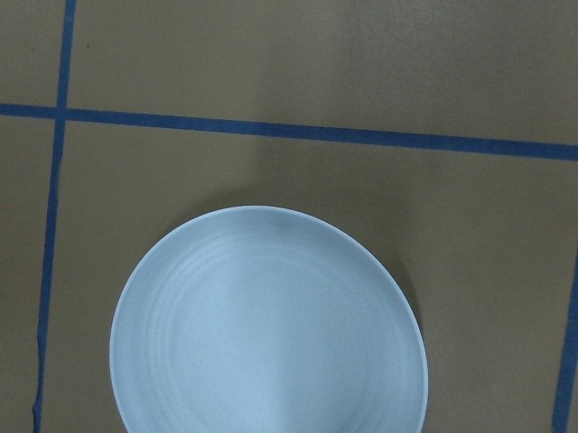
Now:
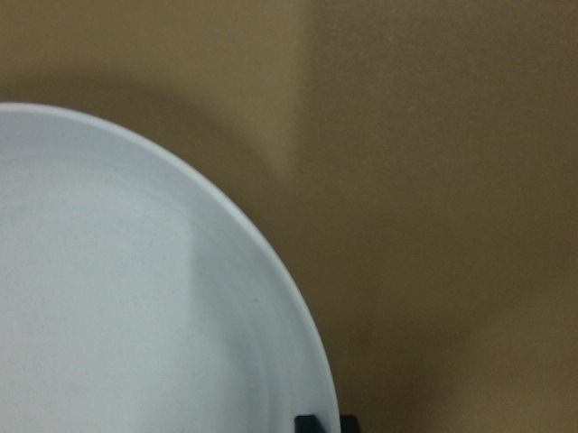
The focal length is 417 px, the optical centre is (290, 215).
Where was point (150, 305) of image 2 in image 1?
[294, 312]
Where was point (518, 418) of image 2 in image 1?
[500, 370]
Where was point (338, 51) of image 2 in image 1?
[391, 179]
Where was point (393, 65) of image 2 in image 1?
[419, 185]
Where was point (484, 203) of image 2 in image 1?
[471, 253]
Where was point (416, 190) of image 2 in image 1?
[435, 247]
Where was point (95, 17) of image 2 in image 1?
[263, 162]
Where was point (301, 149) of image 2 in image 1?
[373, 227]
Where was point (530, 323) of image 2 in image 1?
[501, 316]
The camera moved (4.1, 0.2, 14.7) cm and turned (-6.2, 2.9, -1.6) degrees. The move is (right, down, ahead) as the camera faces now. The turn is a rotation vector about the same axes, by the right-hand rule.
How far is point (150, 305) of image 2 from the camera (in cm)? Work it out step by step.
Match in image 1: (294, 312)
Lens distortion: small
Without the rotation = (294, 312) rotated by (6.2, -2.9, 1.6) degrees = (271, 265)
Disparity in x = 271 - 150 = 121 px
Pixels from centre = 271 - 290 = -19 px
Depth = (focal length × move right - pixels from centre × move ahead) / disparity = (417 × 4.1 - (-19) × 14.7) / 121 = (1709.7 - (-279.3)) / 121 = 1989 / 121 = 16.4 cm
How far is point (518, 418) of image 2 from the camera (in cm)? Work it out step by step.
Match in image 1: (500, 370)
Lens distortion: small
Without the rotation = (500, 370) rotated by (6.2, -2.9, 1.6) degrees = (464, 323)
Disparity in y = 323 - 418 = -95 px
Pixels from centre = 323 - 215 = 108 px
Depth = (focal length × move down - pixels from centre × move ahead) / disparity = (417 × 0.2 - 108 × 14.7) / (-95) = (83.4 - 1587.6) / (-95) = -1504.2 / (-95) = 15.8 cm
